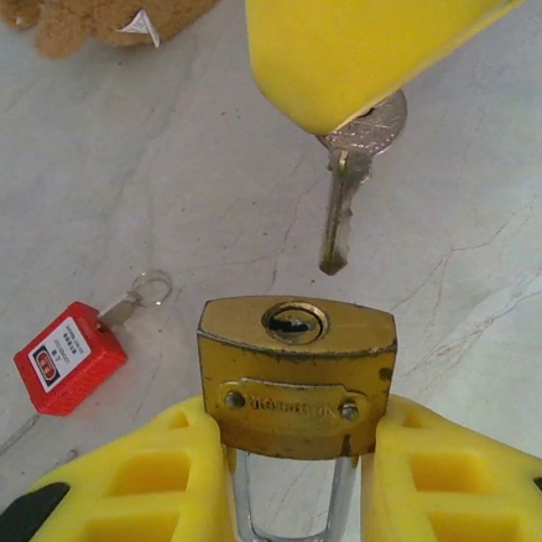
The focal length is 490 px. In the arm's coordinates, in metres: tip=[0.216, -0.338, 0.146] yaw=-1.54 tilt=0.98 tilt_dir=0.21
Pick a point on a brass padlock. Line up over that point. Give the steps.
Brass padlock: pixel (297, 375)
Spot straight below the gripper: (299, 430)
Gap right in the image ≈ 0.008 m
Gap up in the image ≈ 0.004 m
Image right, in the arm's axes = (cos(yaw), sin(yaw)) = (cos(-1.54), sin(-1.54)) = (0.031, -1.000)
Image up, in the arm's axes = (-sin(yaw), cos(yaw)) = (1.000, 0.031)
Move = gap right × image right + gap up × image up = 0.008 × (0.031, -1.000) + 0.004 × (1.000, 0.031) = (0.004, -0.008) m
Goal = tip + move = (0.216, -0.338) + (0.004, -0.008) = (0.220, -0.346) m
Length of the move = √(0.004² + (-0.008)²) = 0.009 m
Lined up to begin with (within 0.02 m)? 0.009 < 0.02, so yes
